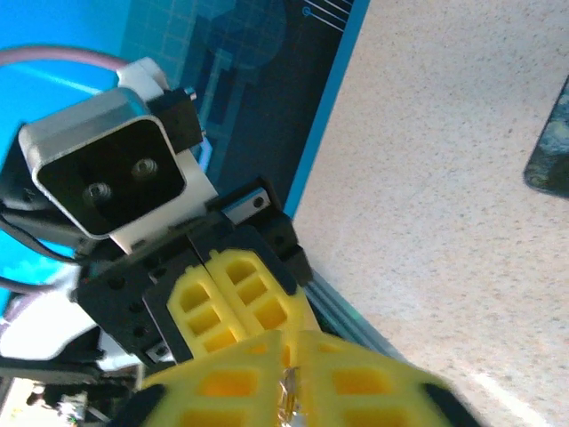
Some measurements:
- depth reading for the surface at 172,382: 6 cm
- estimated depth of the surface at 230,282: 13 cm
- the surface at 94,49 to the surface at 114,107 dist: 62 cm
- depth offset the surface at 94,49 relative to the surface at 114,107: 49 cm
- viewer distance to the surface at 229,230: 15 cm
